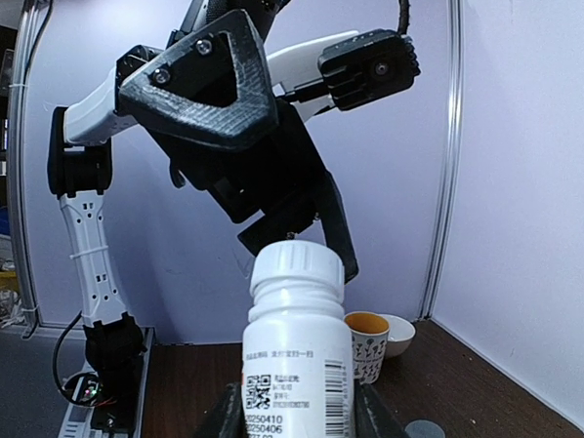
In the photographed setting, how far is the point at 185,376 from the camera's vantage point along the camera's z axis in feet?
1.768

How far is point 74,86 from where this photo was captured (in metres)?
0.522

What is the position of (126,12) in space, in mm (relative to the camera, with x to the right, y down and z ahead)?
(-331, -414, 516)

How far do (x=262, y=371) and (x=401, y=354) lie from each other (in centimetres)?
67.9

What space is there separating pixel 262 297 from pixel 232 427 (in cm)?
3.7

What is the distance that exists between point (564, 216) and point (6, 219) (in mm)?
1299

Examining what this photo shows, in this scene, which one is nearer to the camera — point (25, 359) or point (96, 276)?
point (96, 276)

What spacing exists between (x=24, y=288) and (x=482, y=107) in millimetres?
1143

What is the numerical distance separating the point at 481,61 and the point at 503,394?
2.507 ft

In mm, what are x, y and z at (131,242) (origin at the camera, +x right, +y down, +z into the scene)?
(-331, 48, 627)

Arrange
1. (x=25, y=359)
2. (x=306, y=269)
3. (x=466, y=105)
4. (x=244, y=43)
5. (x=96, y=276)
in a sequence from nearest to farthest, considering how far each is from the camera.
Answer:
(x=306, y=269)
(x=244, y=43)
(x=96, y=276)
(x=25, y=359)
(x=466, y=105)

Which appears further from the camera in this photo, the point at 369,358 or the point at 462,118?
the point at 462,118

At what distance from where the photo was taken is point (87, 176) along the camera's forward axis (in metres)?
0.398

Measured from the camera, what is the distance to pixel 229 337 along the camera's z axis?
729 mm

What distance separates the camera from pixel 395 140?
753mm

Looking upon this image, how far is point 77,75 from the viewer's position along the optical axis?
0.518 metres

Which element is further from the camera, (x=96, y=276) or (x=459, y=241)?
(x=459, y=241)

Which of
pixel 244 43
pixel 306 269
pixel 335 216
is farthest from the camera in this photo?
pixel 335 216

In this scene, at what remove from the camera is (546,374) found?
1.573 ft

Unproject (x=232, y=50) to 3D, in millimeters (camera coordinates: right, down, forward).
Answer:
(-23, -65, 116)

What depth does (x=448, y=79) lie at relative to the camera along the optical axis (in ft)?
2.514

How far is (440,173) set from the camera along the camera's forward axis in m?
0.815

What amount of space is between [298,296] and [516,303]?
0.717 metres
